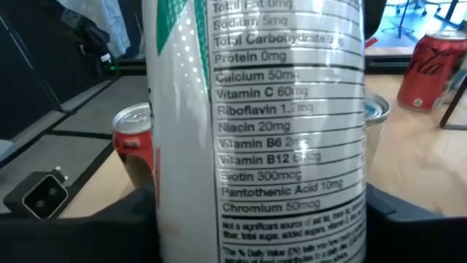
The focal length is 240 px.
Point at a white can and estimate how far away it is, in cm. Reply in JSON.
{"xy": [255, 61], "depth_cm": 4.9}
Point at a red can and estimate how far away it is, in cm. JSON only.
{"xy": [440, 47], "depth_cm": 35.2}
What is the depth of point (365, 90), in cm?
48.9
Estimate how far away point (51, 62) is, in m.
2.307
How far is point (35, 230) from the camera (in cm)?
3.5
